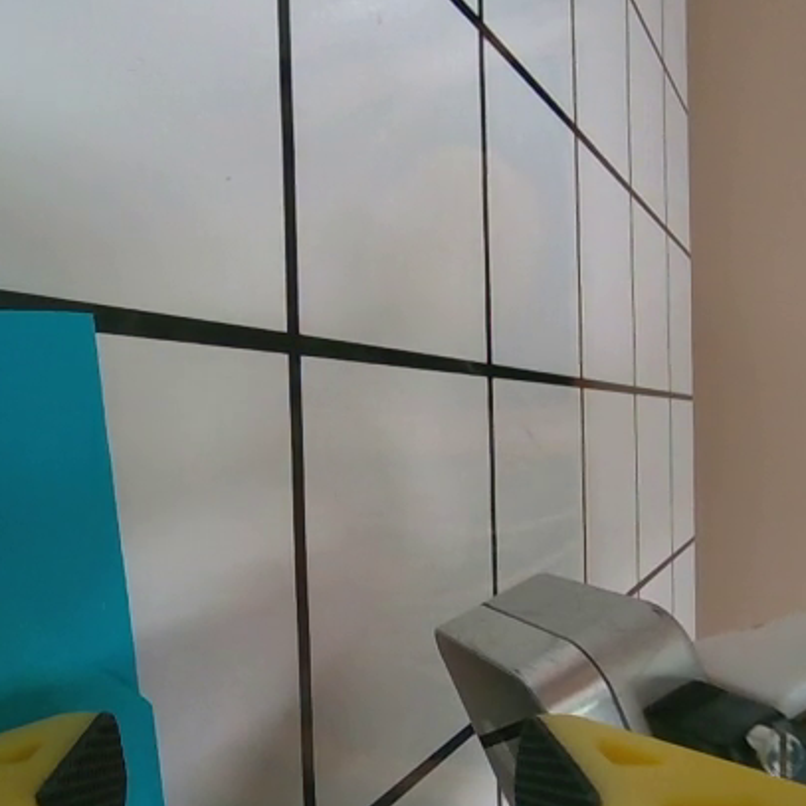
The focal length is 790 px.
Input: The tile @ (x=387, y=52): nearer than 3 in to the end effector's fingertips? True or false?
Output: False.
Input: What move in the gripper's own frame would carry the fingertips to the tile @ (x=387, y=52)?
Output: 0.6 in to the right / 3.0 in up / 5.3 in forward.
